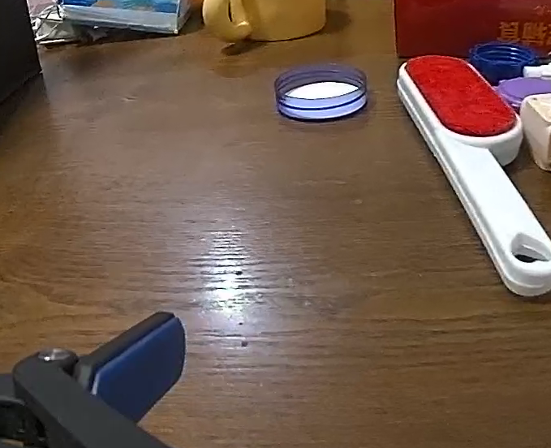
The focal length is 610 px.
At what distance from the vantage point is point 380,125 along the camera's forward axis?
0.397 m

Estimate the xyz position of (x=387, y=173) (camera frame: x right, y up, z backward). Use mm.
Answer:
(65, 29, -348)

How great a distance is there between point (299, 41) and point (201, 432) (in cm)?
42.8

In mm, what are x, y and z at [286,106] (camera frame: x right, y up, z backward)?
(7, 82, -421)

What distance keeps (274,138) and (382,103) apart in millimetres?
86

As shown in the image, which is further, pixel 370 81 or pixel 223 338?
pixel 370 81

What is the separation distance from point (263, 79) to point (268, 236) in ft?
0.702

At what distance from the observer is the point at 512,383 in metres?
0.214

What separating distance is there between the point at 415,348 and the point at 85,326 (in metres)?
0.148

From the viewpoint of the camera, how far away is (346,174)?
0.351 metres

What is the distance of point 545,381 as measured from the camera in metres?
0.211

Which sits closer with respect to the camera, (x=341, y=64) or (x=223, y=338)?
(x=223, y=338)

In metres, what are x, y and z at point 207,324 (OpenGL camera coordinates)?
(-0.031, -0.044, -0.264)

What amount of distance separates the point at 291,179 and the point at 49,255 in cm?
14.6

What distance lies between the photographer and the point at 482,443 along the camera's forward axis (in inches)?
7.69

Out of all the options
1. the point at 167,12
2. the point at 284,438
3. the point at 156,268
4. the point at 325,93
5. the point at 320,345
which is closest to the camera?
the point at 284,438

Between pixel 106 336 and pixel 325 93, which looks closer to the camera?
pixel 106 336

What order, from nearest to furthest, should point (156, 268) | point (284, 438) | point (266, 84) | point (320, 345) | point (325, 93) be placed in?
point (284, 438), point (320, 345), point (156, 268), point (325, 93), point (266, 84)

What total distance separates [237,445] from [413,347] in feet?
0.265

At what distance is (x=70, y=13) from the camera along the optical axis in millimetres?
606

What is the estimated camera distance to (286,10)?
1.799 ft

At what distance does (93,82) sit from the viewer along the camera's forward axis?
53.1 centimetres

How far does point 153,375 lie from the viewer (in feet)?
0.418
